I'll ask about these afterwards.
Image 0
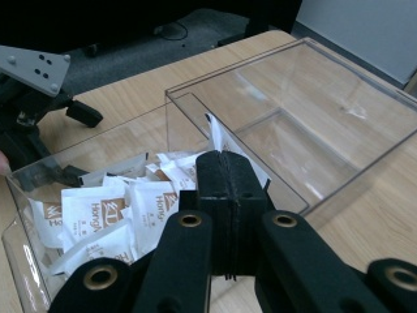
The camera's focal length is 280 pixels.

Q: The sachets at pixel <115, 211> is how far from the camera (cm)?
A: 22.5
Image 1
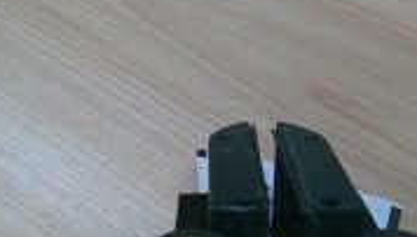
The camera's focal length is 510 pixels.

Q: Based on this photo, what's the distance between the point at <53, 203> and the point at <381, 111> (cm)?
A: 11.7
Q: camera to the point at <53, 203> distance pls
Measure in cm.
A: 16.3
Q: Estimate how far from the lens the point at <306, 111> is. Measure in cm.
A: 18.2
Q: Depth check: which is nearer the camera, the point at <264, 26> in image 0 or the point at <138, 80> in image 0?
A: point at <138, 80> in image 0
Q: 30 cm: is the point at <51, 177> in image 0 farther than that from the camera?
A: no
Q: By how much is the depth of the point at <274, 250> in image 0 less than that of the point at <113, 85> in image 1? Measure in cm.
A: 12.2
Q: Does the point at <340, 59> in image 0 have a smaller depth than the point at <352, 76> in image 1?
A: no
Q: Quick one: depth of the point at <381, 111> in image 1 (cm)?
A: 18.2
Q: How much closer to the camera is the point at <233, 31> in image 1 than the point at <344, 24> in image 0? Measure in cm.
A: 122.1
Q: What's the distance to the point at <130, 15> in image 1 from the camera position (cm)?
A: 20.3
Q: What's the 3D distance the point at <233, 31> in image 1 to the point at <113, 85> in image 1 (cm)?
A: 5.1
